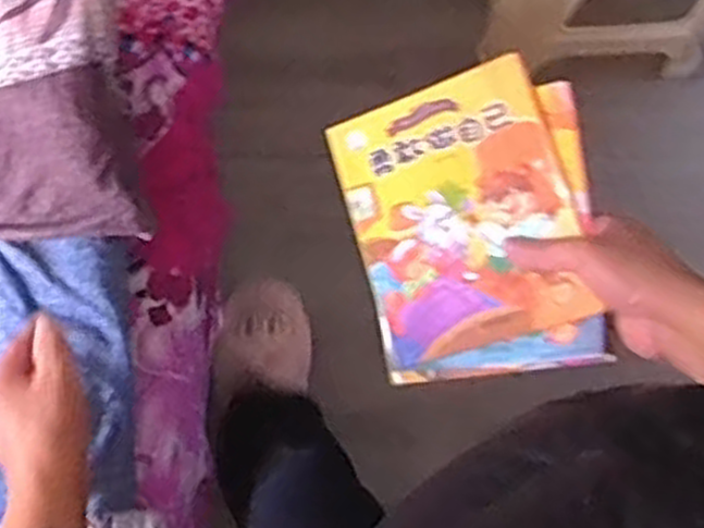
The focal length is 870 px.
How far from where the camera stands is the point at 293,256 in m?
1.452

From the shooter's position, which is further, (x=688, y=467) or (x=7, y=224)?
(x=7, y=224)

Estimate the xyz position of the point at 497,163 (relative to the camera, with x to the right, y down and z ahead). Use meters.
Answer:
(0.102, -0.073, 0.636)

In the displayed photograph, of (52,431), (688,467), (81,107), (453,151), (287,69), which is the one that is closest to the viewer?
(688,467)

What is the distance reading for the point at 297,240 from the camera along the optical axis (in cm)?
146.2

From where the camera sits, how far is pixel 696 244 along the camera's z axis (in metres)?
1.514

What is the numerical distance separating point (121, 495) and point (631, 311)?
54.6cm

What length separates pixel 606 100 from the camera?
1.551 meters

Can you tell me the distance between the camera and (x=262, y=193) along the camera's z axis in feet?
4.794

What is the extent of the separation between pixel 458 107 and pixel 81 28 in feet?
1.248

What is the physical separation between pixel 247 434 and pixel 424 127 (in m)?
0.644

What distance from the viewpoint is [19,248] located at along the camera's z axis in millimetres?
884

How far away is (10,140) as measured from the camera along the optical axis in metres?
0.812

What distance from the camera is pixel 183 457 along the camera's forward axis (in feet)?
3.186

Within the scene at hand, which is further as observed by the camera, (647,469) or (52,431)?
(52,431)

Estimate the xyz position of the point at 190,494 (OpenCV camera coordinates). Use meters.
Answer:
(-0.180, 0.251, 0.978)

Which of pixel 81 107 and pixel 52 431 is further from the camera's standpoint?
pixel 81 107

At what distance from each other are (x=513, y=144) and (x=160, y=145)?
48.9cm

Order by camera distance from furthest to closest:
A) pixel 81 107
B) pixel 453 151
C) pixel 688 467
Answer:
1. pixel 81 107
2. pixel 453 151
3. pixel 688 467

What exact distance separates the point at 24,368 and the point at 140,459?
37.0 centimetres

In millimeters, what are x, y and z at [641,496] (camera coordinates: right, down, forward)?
(85, 68, 284)

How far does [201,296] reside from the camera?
1013mm

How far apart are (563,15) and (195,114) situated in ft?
2.197
